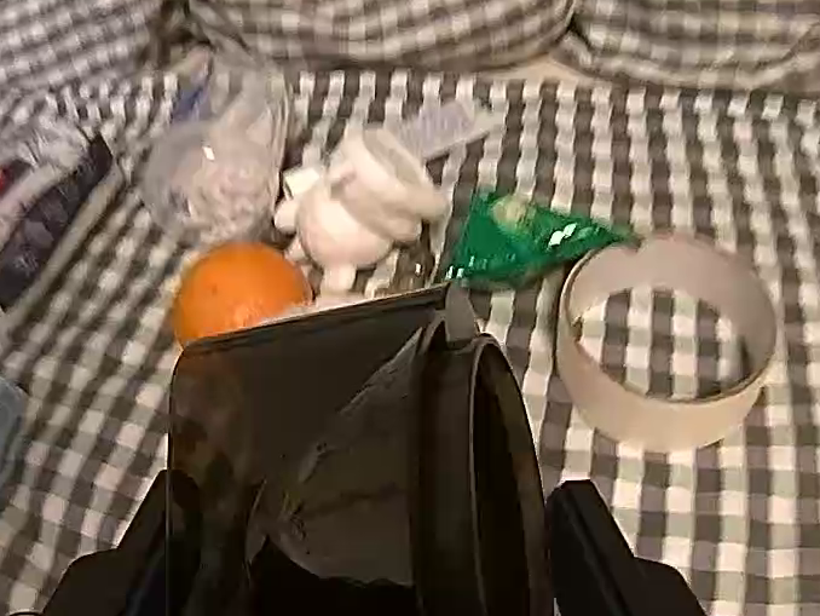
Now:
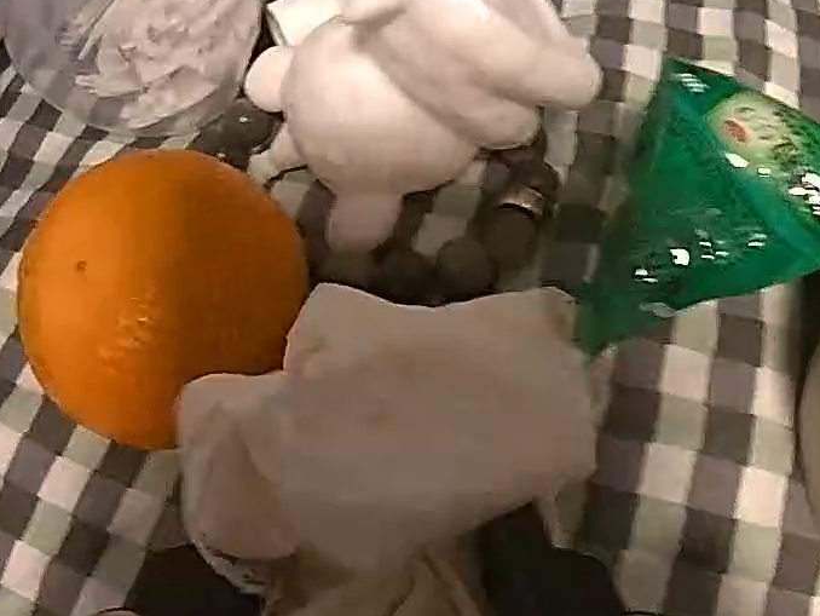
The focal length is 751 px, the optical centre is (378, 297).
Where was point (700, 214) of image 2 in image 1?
[482, 250]
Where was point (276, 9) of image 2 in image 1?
[287, 177]
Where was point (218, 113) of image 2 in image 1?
[258, 233]
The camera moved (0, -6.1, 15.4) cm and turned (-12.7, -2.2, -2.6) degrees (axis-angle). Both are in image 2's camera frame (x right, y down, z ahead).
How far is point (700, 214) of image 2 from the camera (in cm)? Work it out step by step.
Same point in image 1: (482, 250)
Lens distortion: too large to triangulate
Depth ≈ 11.0 cm
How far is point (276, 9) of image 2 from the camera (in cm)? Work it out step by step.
Same point in image 1: (287, 177)
Lens distortion: too large to triangulate
Depth ≈ 17.9 cm
